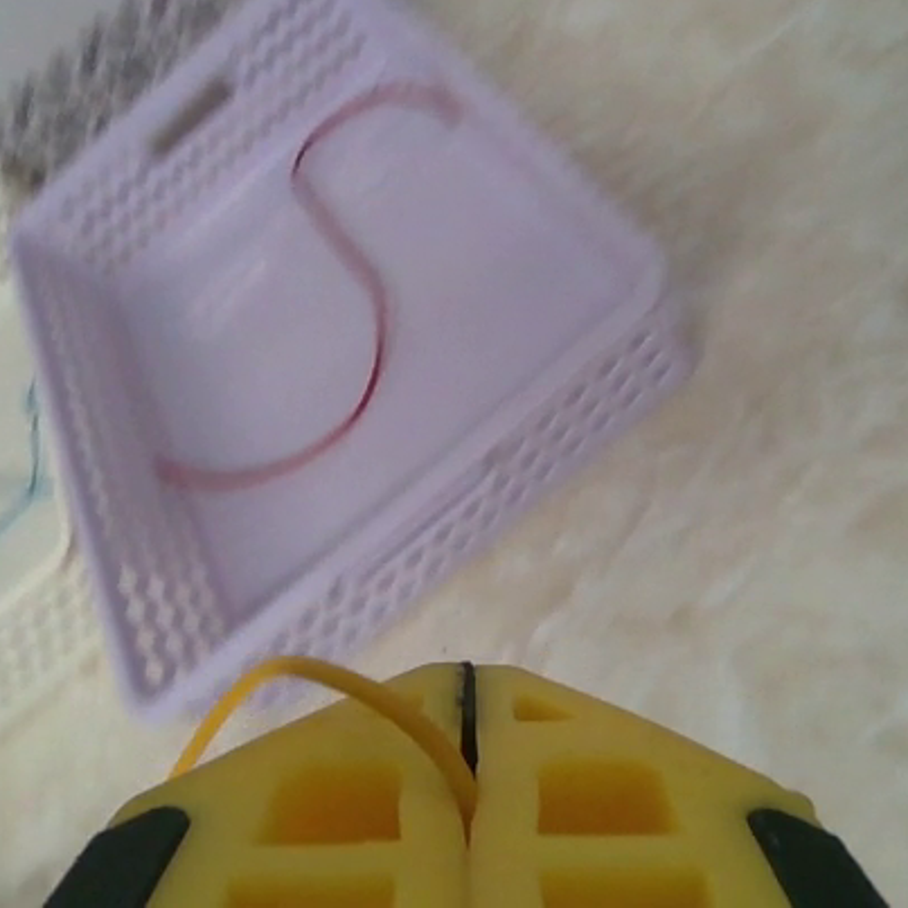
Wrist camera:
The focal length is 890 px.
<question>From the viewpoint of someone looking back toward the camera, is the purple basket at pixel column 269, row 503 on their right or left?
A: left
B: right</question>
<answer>B: right</answer>
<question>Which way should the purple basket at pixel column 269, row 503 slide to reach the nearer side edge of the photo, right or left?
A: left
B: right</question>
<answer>A: left</answer>
